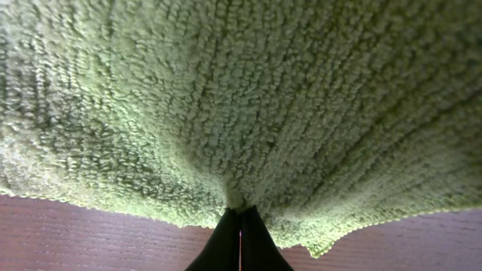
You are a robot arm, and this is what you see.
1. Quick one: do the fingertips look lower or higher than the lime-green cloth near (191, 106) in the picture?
lower
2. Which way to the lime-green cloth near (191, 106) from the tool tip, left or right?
left
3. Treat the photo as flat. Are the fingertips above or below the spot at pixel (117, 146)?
below
